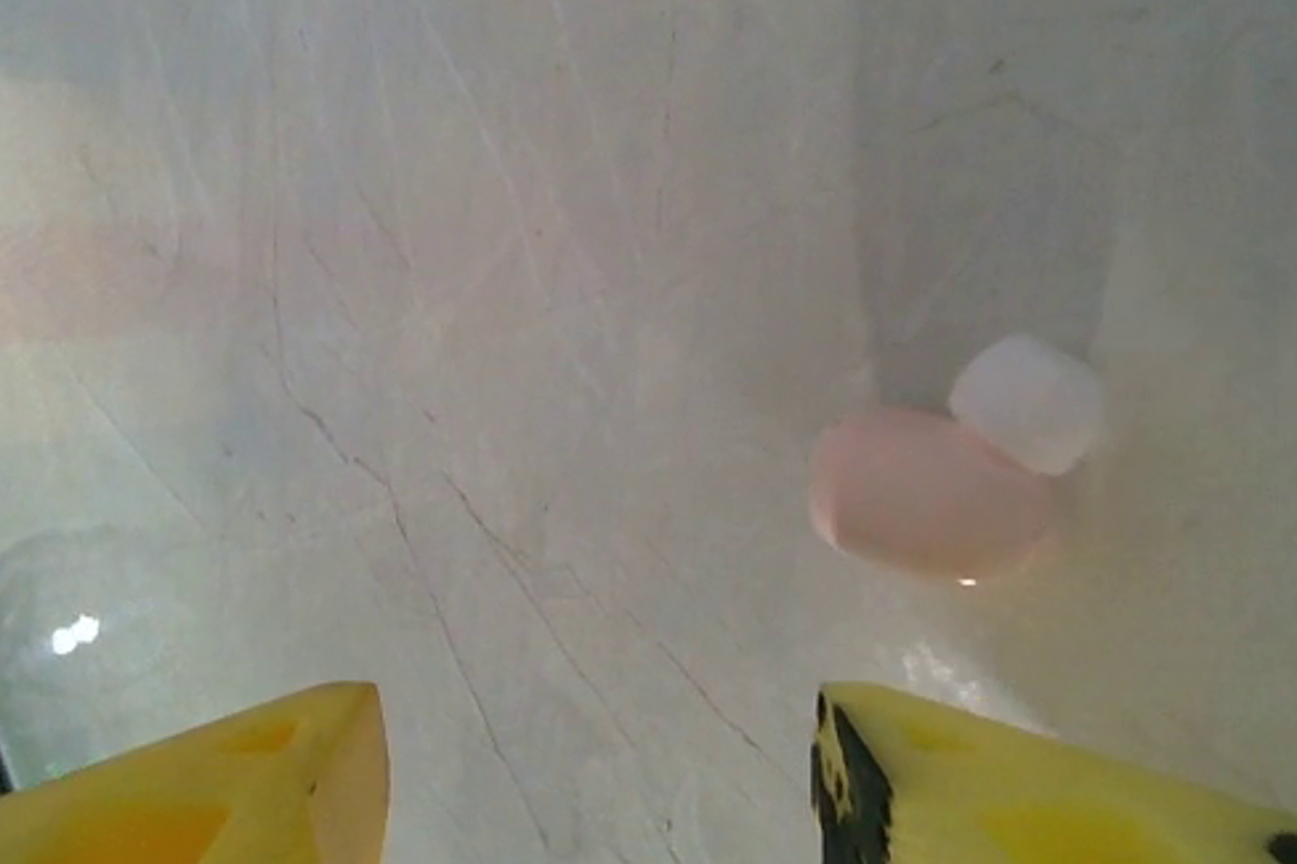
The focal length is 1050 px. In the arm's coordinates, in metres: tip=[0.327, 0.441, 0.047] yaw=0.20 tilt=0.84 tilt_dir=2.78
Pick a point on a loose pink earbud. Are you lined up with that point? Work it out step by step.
Loose pink earbud: at (926, 493)
Spot straight below the gripper: (795, 646)
Gap right in the image ≈ 0.015 m
Gap up in the image ≈ 0.019 m
Image right, in the arm's axes = (cos(yaw), sin(yaw)) = (cos(0.20), sin(0.20)) = (0.980, 0.199)
Image up, in the arm's axes = (-sin(yaw), cos(yaw)) = (-0.199, 0.980)
Move = gap right * image right + gap up * image up = 0.015 * (0.980, 0.199) + 0.019 * (-0.199, 0.980) = (0.011, 0.022) m
Target = tip + move = (0.327, 0.441) + (0.011, 0.022) = (0.338, 0.463) m
Distance to move = sqrt(0.011^2 + 0.022^2) = 0.025 m
Lined up (within 0.02 m)? 0.025 >= 0.02, so no
